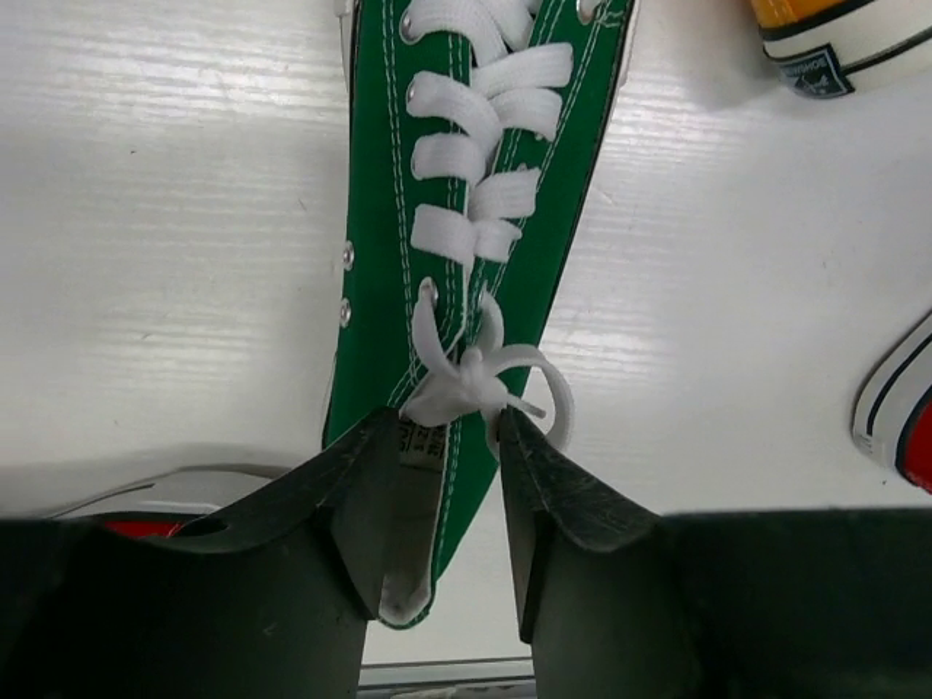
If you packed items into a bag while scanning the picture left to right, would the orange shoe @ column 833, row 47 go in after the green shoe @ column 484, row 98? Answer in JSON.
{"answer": "yes"}

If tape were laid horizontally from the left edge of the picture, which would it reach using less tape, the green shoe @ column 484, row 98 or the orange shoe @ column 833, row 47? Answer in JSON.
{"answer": "the green shoe"}

